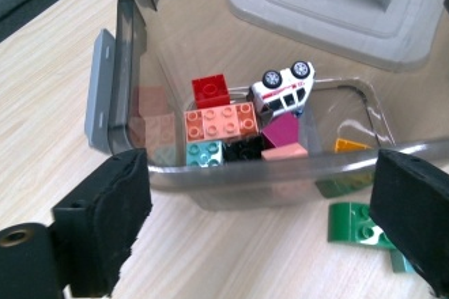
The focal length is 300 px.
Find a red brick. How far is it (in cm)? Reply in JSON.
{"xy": [211, 90], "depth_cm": 28.4}
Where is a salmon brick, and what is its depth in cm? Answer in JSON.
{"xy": [219, 120], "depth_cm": 26.7}
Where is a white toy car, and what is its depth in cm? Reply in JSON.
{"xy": [283, 86], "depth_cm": 25.9}
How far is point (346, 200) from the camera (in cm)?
25.9
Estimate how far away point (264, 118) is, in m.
0.272
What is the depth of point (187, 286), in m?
0.233
